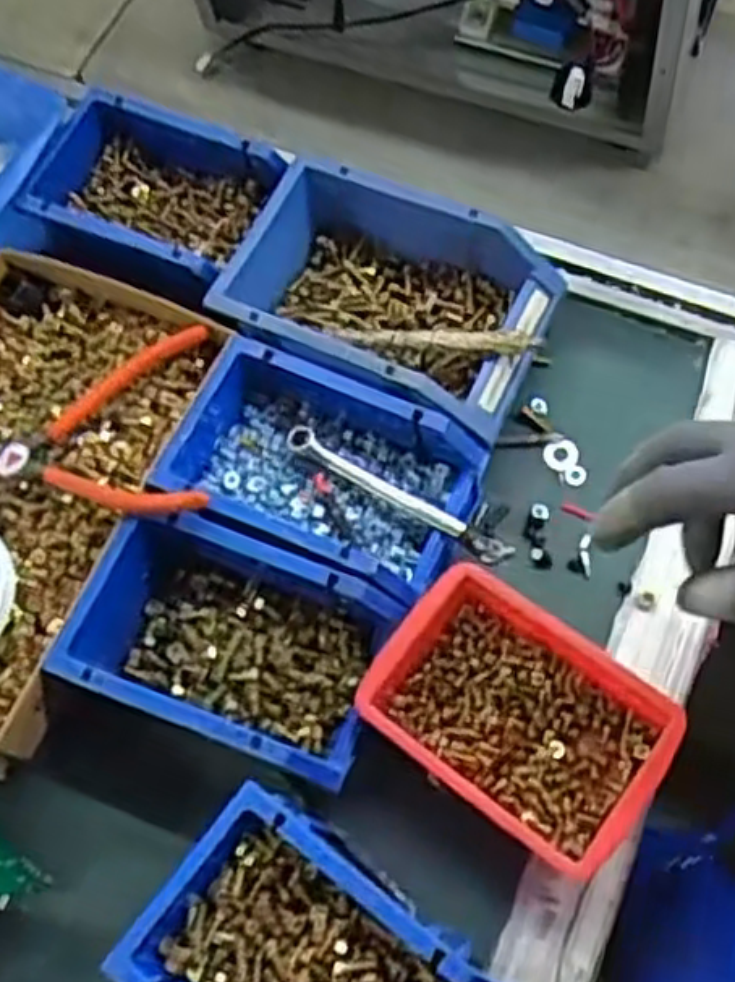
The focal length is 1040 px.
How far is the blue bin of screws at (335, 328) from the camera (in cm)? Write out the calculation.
Edge pixels: (250, 228), (532, 362)
Physical size ≈ 19.1 cm
Size in pixels = sqrt((532 - 250)^2 + (362 - 228)^2) = 312 px
Depth = focal length * physical size / size in pixels = 1040 * 19.1 / 312 = 63.7 cm
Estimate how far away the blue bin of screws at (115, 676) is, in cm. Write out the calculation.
Edge pixels: (69, 615), (360, 736)
Physical size ≈ 17.0 cm
Size in pixels = sqrt((360 - 69)^2 + (736 - 615)^2) = 315 px
Depth = focal length * physical size / size in pixels = 1040 * 17.0 / 315 = 56.1 cm
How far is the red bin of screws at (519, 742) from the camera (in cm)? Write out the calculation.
Edge pixels: (393, 631), (646, 811)
Physical size ≈ 16.2 cm
Size in pixels = sqrt((646 - 393)^2 + (811 - 631)^2) = 310 px
Depth = focal length * physical size / size in pixels = 1040 * 16.2 / 310 = 54.3 cm
